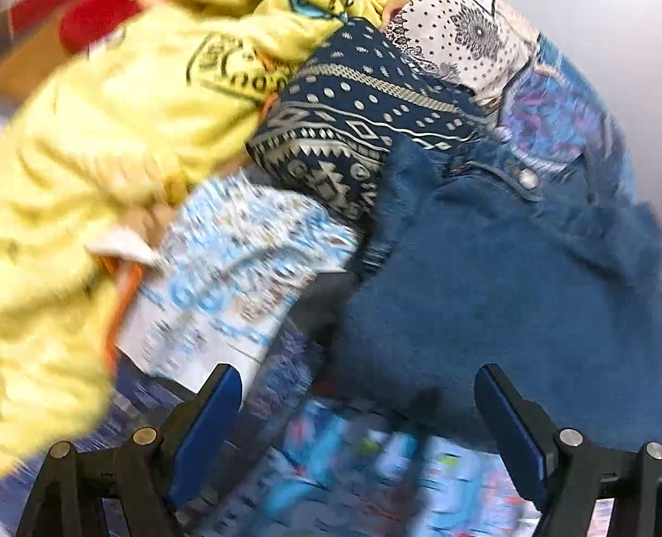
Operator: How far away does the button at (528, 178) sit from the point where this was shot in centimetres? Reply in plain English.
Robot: The button at (528, 178) appears at a camera distance of 22.0cm.
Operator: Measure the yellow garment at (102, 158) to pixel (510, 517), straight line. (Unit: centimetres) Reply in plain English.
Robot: The distance from the yellow garment at (102, 158) to pixel (510, 517) is 32.3cm.
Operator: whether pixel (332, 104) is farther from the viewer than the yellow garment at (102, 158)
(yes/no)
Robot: yes
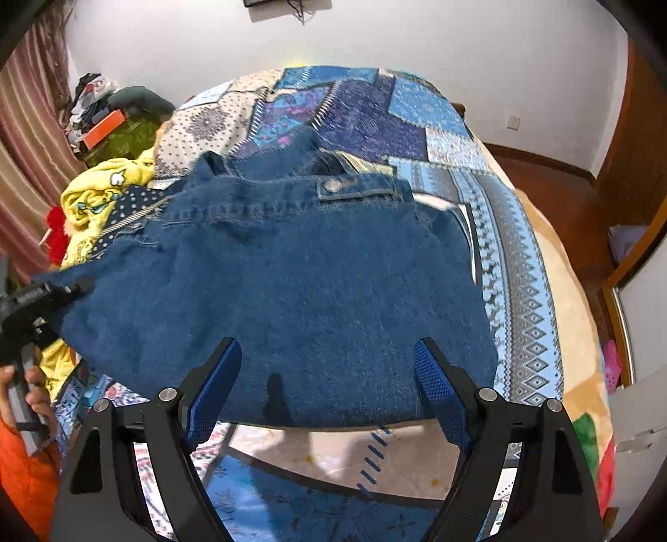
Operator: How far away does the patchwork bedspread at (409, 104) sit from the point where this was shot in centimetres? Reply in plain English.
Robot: The patchwork bedspread at (409, 104) appears at a camera distance of 46.3cm.
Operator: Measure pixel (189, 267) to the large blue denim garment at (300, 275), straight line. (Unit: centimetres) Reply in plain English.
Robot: The distance from pixel (189, 267) to the large blue denim garment at (300, 275) is 10.2cm.
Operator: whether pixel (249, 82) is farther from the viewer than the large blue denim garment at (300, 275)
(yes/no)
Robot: yes
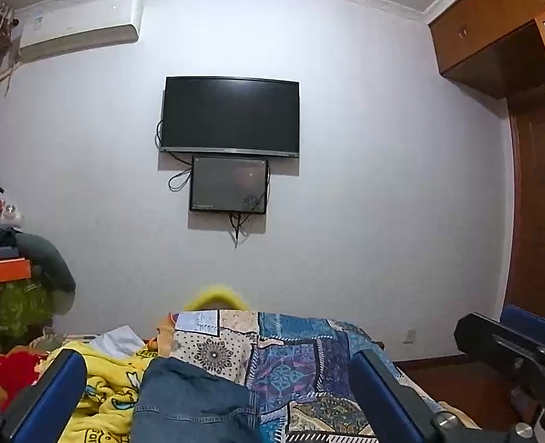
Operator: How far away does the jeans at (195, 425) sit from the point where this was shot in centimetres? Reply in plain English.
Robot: The jeans at (195, 425) appears at a camera distance of 44.0cm.
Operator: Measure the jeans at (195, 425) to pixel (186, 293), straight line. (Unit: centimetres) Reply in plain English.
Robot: The distance from the jeans at (195, 425) to pixel (186, 293) is 127.8cm.
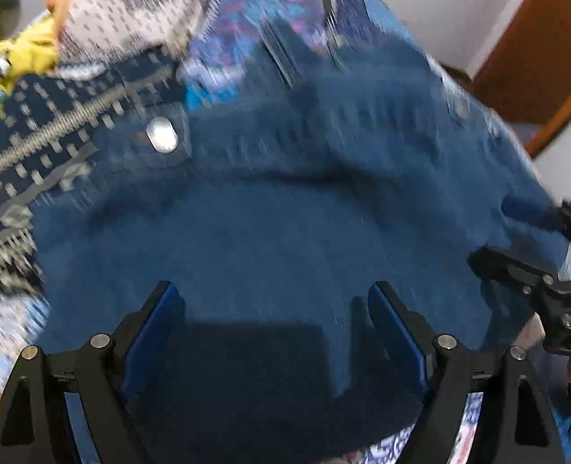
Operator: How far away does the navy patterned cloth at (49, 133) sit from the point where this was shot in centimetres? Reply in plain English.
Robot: The navy patterned cloth at (49, 133) appears at a camera distance of 15.9cm.
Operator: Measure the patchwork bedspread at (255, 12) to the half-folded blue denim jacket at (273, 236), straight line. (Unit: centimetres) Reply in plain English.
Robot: The distance from the patchwork bedspread at (255, 12) to the half-folded blue denim jacket at (273, 236) is 34.0cm.
